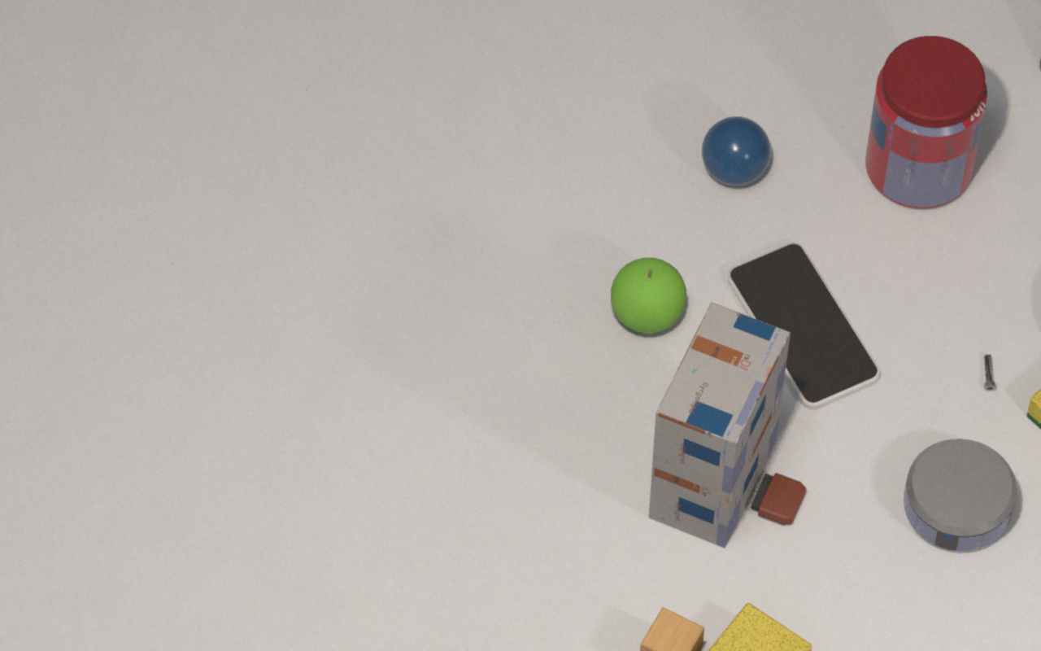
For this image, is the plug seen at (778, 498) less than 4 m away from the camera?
yes
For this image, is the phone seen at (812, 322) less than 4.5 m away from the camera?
yes
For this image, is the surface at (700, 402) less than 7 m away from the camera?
yes
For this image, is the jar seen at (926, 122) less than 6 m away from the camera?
yes
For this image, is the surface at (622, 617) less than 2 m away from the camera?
no
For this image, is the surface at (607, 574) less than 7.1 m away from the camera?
yes
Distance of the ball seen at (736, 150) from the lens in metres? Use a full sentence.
The range from the camera to the ball seen at (736, 150) is 3.0 m.
